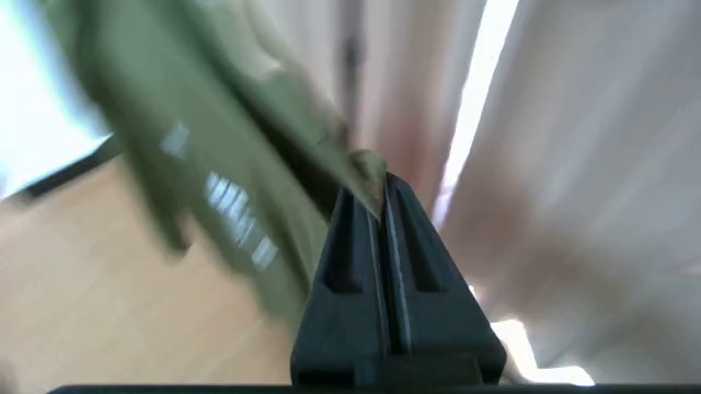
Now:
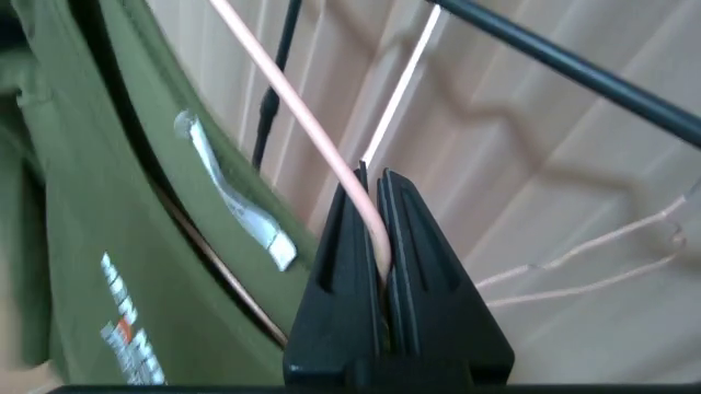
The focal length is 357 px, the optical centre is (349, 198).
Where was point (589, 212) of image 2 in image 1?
out of view
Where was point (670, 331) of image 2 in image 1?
out of view
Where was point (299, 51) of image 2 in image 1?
out of view
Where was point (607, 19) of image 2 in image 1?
out of view
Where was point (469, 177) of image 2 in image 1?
[621, 69]
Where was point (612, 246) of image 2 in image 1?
out of view
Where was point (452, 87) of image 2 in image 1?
out of view
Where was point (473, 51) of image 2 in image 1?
out of view
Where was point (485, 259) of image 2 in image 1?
[657, 171]
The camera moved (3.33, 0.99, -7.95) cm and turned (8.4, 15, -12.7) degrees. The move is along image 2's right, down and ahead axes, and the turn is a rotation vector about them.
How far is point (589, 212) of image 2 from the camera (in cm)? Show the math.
In image 1: out of view, so can't triangulate
Estimated depth ≈ 57.3 cm
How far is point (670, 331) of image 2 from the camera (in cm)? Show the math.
In image 1: out of view, so can't triangulate
Estimated depth ≈ 57.6 cm
